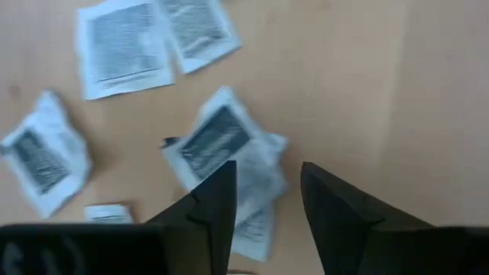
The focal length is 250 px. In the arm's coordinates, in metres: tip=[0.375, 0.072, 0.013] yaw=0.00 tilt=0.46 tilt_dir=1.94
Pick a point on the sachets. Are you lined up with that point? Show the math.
Sachets: at (221, 149)
Going straight down, the gripper lands at: (270, 178)
Error right in the picture ≈ -0.024 m
Error up in the picture ≈ 0.013 m
Picture right, in the arm's axes = (cos(yaw), sin(yaw)) = (cos(0.00), sin(0.00)) = (1.000, 0.000)
Picture up, in the arm's axes = (-sin(yaw), cos(yaw)) = (0.000, 1.000)
Move = error right * picture right + error up * picture up = -0.024 * (1.000, 0.000) + 0.013 * (0.000, 1.000) = (-0.024, 0.013) m
Target = tip + move = (0.375, 0.072) + (-0.024, 0.013) = (0.351, 0.085) m
Length of the move = sqrt((-0.024)^2 + 0.013^2) = 0.027 m
Lined up (within 0.02 m)? 0.027 >= 0.02, so no
